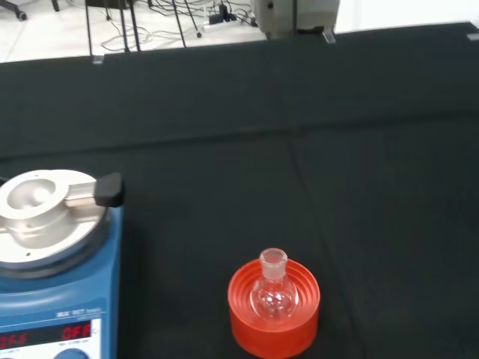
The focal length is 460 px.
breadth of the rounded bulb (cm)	4.2
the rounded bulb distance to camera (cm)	46.5
